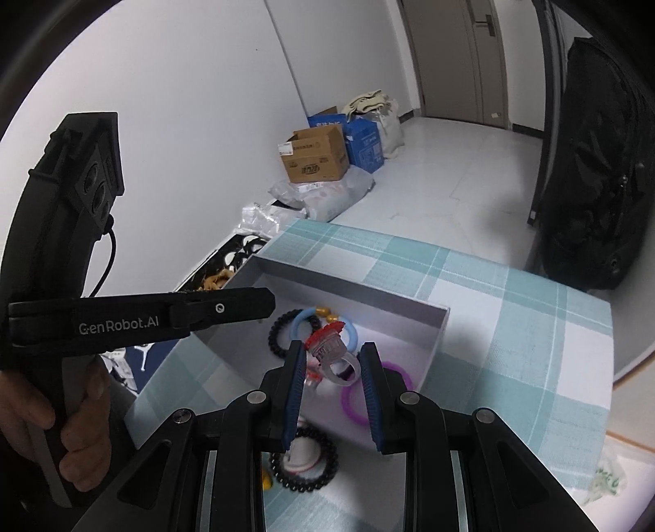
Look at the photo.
Locate a grey open box and estimate the distance from the camera (centimetres).
Answer:
339,282, 19 cm
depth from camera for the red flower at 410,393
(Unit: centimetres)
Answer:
Not in this picture
Determine the additional camera distance of the spot at pixel 391,103 over the spot at pixel 362,296. (Unit: centimetres)
Answer:
98
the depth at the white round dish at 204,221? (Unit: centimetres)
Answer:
No white round dish in view
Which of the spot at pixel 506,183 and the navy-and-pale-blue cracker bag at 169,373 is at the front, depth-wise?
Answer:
Not in view
